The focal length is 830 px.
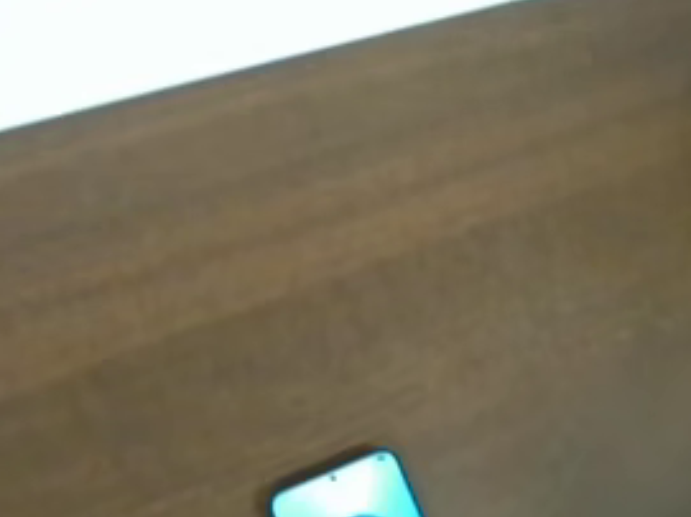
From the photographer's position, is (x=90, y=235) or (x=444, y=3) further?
(x=444, y=3)

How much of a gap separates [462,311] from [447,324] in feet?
0.043

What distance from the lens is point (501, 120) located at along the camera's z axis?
0.562 meters

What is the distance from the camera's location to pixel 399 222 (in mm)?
519

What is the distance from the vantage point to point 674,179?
56.6cm

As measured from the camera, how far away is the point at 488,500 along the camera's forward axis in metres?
0.457

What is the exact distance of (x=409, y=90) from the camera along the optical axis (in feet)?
1.833

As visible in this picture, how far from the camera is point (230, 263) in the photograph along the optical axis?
0.492 m

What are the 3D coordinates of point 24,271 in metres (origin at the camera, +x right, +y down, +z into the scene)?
(-0.174, 0.008, 0.472)

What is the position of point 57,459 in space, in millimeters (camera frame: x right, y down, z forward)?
(-147, 104, 435)

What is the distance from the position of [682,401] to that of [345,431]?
0.708ft

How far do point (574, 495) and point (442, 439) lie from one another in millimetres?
86

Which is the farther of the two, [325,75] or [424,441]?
[325,75]

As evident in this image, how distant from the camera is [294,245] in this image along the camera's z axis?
50.2 cm

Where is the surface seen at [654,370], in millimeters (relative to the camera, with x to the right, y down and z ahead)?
(196, 71, 505)

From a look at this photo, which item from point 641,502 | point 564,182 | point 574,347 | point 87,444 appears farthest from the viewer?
point 564,182

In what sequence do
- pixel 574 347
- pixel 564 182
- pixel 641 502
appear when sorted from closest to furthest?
1. pixel 641 502
2. pixel 574 347
3. pixel 564 182

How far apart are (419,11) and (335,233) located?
0.562 feet

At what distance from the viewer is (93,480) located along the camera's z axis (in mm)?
433

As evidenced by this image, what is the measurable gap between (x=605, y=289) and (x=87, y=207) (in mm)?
318

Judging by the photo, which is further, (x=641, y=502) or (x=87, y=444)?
(x=641, y=502)

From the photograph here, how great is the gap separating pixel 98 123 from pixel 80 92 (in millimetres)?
21

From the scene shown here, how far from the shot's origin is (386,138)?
542mm
